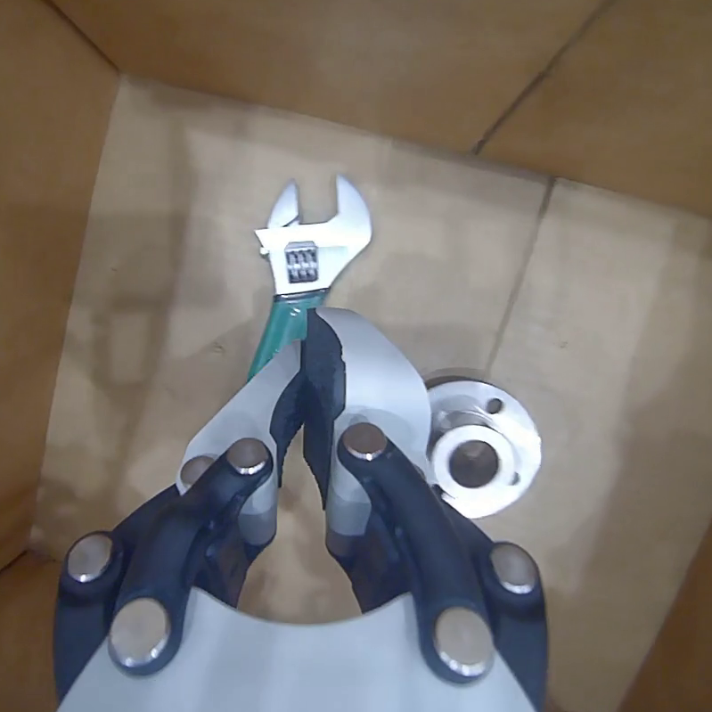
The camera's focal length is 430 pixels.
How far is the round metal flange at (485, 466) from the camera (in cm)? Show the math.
Real size ≈ 5.0 cm
Edges: (484, 382), (486, 515)
Size in pixels = √((486 − 484)² + (515 − 382)²) = 133 px
Depth = focal length × real size ÷ size in pixels = 430 × 5.0 ÷ 133 = 16.2 cm
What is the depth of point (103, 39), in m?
0.143
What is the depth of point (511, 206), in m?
0.161
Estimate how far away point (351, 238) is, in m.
0.166
